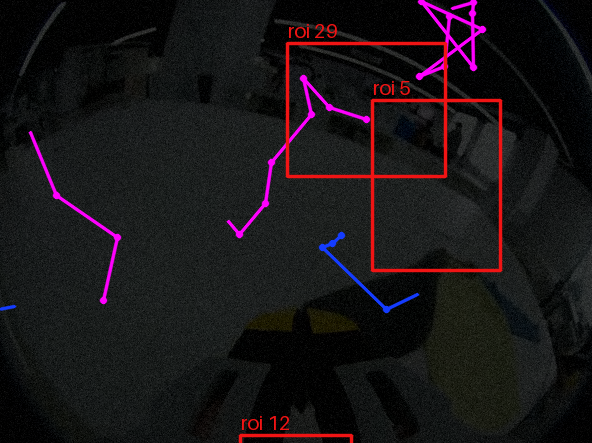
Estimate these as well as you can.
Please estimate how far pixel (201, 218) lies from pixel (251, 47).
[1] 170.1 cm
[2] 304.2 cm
[2]
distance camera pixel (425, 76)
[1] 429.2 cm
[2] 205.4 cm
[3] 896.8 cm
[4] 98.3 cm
[1]
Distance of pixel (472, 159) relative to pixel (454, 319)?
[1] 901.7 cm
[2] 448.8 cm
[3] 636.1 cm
[3]
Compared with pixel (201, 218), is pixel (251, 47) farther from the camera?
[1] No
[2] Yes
[2]
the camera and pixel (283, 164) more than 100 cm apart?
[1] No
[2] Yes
[1]
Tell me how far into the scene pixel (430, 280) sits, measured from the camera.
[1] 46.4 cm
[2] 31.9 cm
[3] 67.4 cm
[2]
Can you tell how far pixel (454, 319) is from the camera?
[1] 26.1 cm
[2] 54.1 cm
[1]
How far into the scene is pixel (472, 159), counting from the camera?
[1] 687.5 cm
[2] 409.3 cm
[2]
